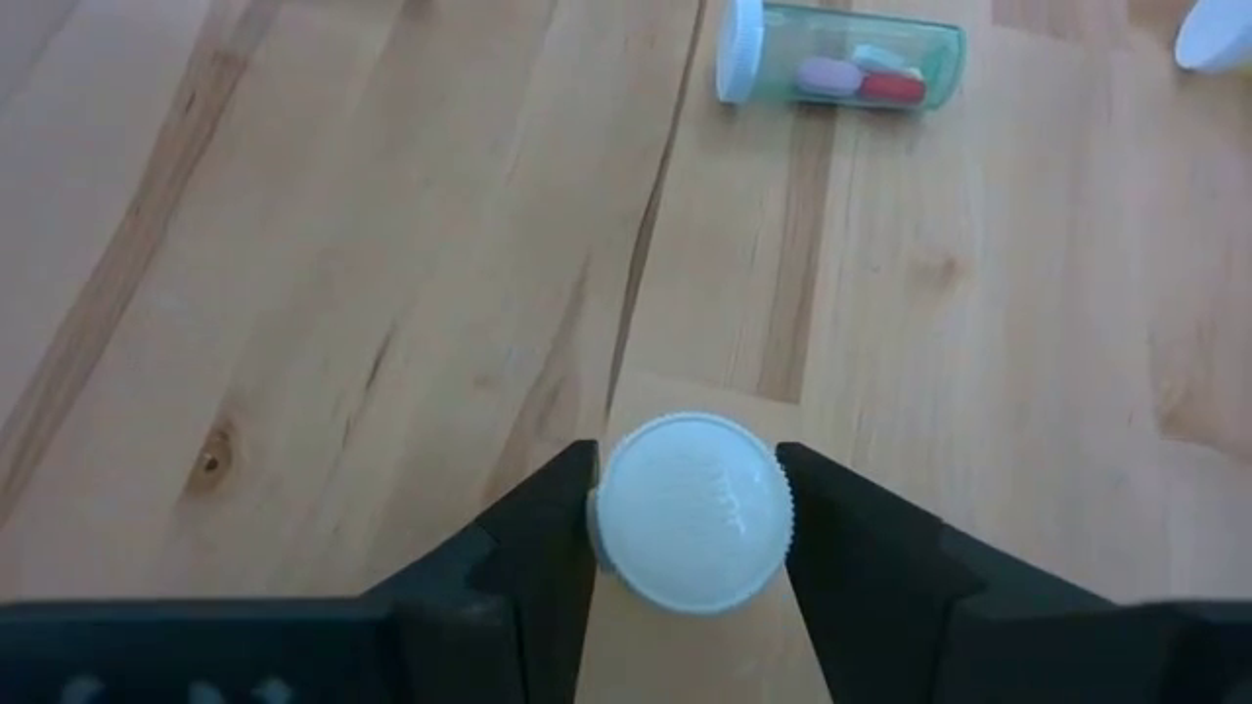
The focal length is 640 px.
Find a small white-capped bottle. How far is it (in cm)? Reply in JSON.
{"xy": [693, 513], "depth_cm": 8.0}
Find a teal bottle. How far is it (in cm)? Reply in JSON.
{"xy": [842, 55], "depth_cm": 17.1}
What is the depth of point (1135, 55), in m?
0.192
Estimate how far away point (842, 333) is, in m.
0.157
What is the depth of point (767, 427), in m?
0.148
